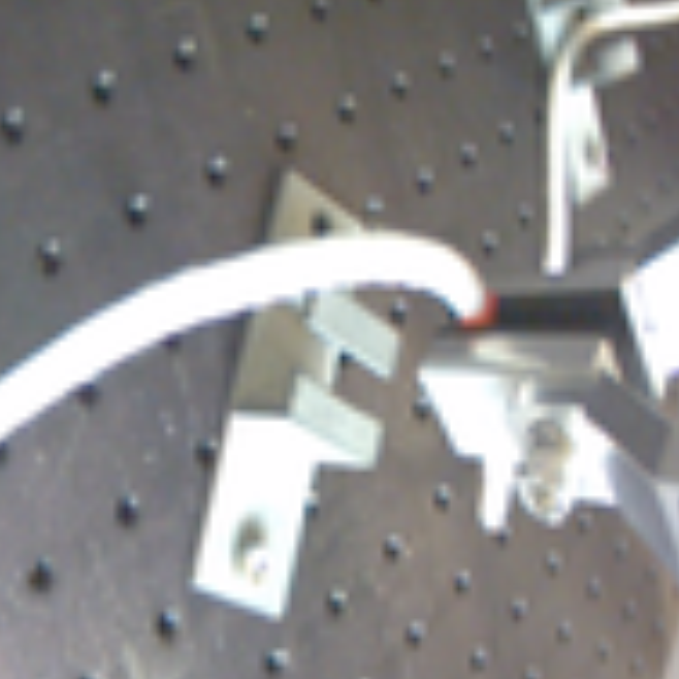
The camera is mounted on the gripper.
[request] what is distance of the forked fixture at x=292, y=451 to the camera
[A] 782 mm
[B] 206 mm
[C] 1523 mm
[D] 402 mm
[reply] [B] 206 mm
[request] The spot at pixel x=372, y=653 or the spot at pixel x=90, y=54: which one is nearer the camera?
[A] the spot at pixel x=372, y=653
[B] the spot at pixel x=90, y=54
[reply] [B] the spot at pixel x=90, y=54
[request] hey which is further back, the spot at pixel x=415, y=176 or the spot at pixel x=119, y=552
[A] the spot at pixel x=415, y=176
[B] the spot at pixel x=119, y=552
[reply] [A] the spot at pixel x=415, y=176
[request] In this picture, how far from the camera is the spot at pixel x=357, y=75?
[A] 148 mm
[B] 233 mm
[C] 94 mm
[reply] [B] 233 mm
[request] Next, the distance between the spot at pixel x=162, y=393 and the spot at pixel x=415, y=176.
[A] 164 mm
[B] 105 mm
[C] 67 mm
[reply] [B] 105 mm
[request] depth from camera for the spot at pixel x=162, y=393
[A] 187 mm
[B] 130 mm
[C] 268 mm
[D] 91 mm
[reply] [A] 187 mm
[request] In this picture, how far from the camera is the spot at pixel x=451, y=126?
[A] 260 mm
[B] 550 mm
[reply] [A] 260 mm
